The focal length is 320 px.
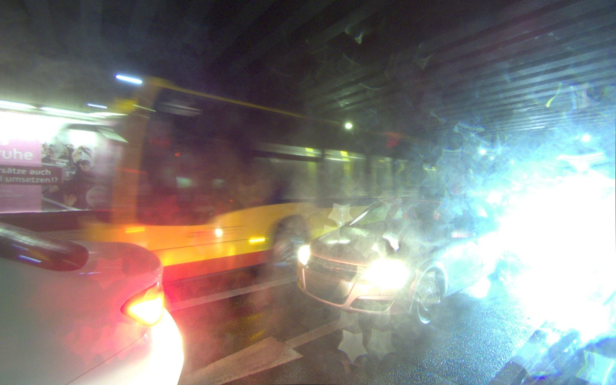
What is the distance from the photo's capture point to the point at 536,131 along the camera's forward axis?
2069 centimetres

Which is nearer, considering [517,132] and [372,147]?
[372,147]

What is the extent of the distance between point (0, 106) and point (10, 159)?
4.16 ft

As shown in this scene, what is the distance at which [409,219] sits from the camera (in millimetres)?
5401

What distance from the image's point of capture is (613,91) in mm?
12318

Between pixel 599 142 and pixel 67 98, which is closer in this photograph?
pixel 67 98

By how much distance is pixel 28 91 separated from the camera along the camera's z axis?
27.3 ft

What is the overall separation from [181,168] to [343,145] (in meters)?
3.46

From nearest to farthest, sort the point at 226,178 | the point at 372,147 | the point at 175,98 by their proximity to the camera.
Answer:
the point at 175,98
the point at 226,178
the point at 372,147

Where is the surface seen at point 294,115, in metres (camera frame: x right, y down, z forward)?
(-0.17, -1.26, 5.72)

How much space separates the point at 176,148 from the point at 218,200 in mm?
1026

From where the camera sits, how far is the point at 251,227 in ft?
16.7

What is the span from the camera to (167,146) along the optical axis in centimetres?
398

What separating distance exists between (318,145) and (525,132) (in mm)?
21028

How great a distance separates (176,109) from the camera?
13.8 ft

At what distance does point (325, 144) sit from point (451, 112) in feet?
40.9

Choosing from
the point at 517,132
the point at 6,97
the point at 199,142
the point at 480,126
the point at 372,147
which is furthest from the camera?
the point at 517,132

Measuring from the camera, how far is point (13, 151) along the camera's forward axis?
809 cm

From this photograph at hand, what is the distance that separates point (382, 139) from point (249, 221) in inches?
170

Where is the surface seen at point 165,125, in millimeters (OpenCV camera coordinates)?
(-1771, -785, 4083)

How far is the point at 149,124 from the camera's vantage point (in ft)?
13.4

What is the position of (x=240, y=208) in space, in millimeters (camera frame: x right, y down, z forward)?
(-978, 288, 4940)

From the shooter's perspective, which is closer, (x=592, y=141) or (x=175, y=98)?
(x=175, y=98)
